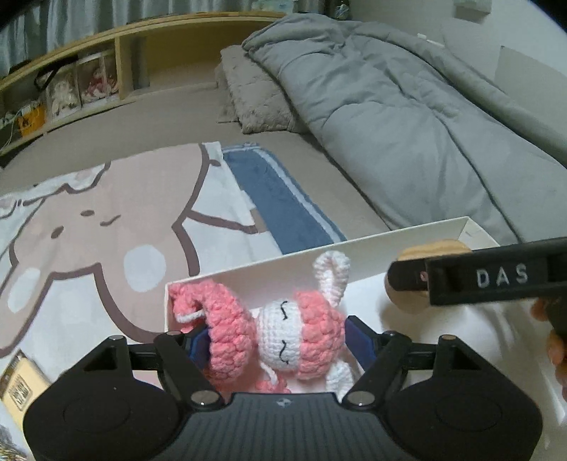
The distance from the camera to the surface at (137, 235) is 10 inches.
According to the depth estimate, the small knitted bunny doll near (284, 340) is 5 inches from the camera.
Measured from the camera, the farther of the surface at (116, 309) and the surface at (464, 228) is the surface at (464, 228).
